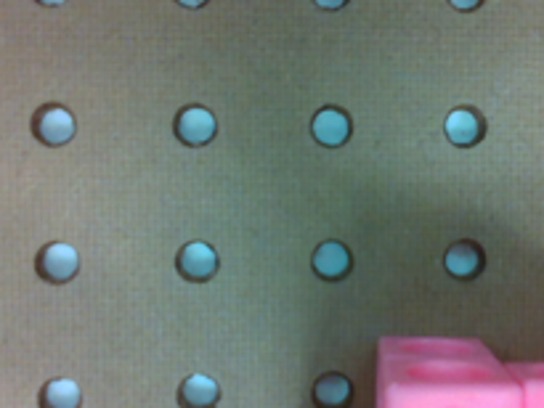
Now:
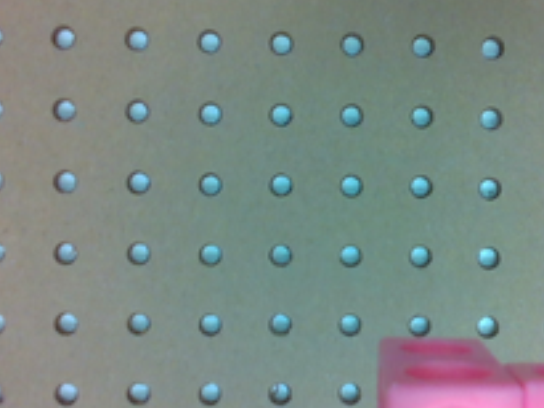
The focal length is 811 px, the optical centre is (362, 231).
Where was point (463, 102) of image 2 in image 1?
out of view
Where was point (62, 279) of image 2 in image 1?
out of view
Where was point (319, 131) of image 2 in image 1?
[268, 19]
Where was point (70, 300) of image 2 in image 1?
out of view
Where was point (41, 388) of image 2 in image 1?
out of view
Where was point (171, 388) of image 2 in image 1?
out of view
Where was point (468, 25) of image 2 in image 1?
out of view
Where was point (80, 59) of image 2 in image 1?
out of view
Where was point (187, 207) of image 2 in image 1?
[9, 171]
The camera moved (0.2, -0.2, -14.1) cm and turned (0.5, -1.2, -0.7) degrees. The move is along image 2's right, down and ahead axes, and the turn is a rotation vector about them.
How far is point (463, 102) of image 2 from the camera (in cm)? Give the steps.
Same point in image 1: out of view, so can't triangulate
Estimated depth ≈ 29.5 cm
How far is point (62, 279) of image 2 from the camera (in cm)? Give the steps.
Same point in image 1: out of view, so can't triangulate
Estimated depth ≈ 29.2 cm
